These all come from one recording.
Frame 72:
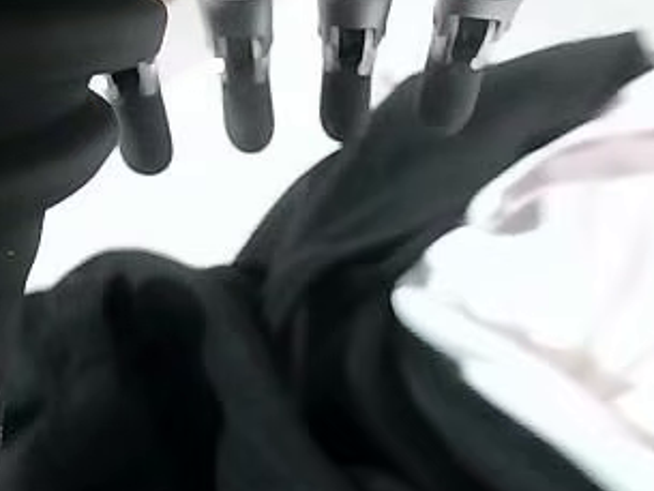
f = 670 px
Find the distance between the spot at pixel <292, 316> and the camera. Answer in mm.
225 mm
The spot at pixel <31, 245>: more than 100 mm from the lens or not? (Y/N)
N
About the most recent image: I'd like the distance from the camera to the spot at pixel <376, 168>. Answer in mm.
288 mm
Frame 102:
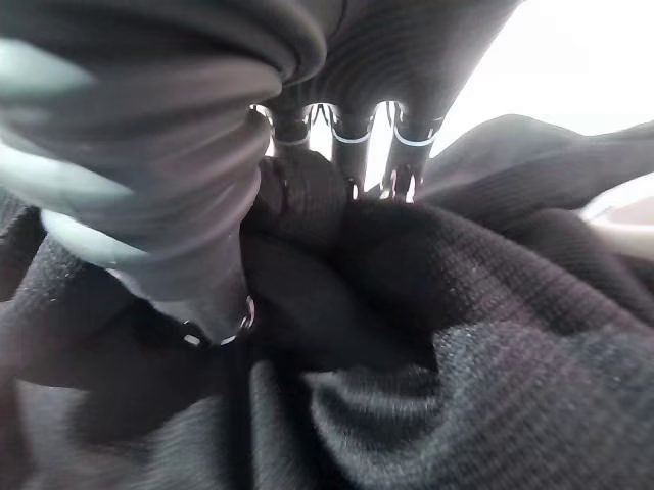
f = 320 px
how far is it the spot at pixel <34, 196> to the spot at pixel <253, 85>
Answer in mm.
47 mm
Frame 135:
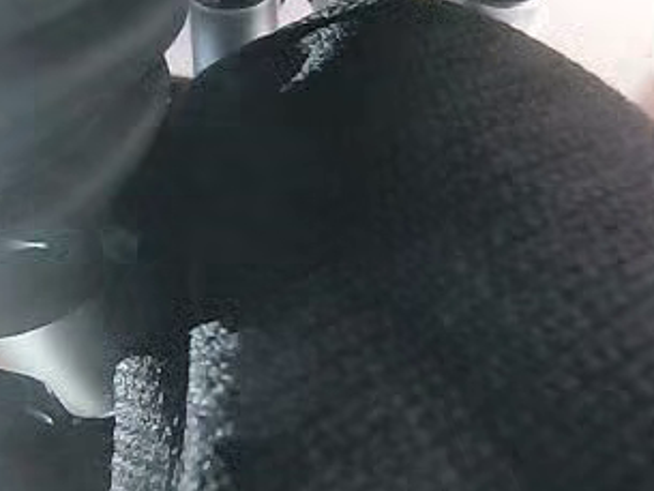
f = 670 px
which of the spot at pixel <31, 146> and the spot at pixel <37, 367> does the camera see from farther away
the spot at pixel <37, 367>
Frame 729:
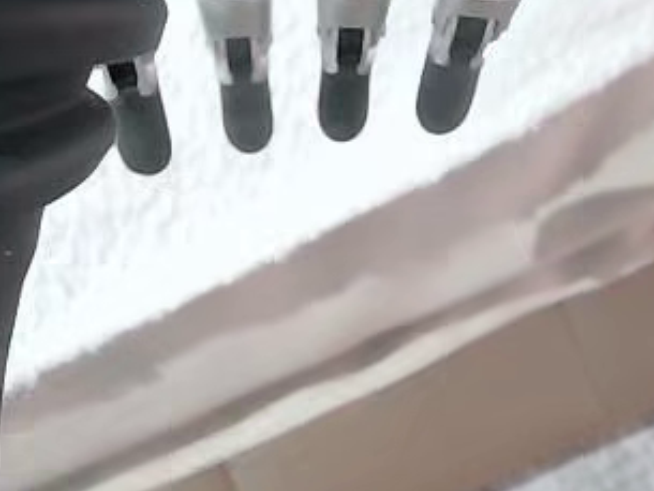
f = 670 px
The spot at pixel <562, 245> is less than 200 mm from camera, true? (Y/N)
N
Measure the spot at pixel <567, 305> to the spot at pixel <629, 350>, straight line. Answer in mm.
49 mm
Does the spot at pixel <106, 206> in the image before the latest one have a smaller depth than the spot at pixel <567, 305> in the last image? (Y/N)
Y
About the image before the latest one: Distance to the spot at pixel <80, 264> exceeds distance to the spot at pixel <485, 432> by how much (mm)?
24 mm
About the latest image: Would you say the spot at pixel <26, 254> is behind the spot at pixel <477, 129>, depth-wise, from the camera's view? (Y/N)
N
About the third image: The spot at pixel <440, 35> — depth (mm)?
76 mm
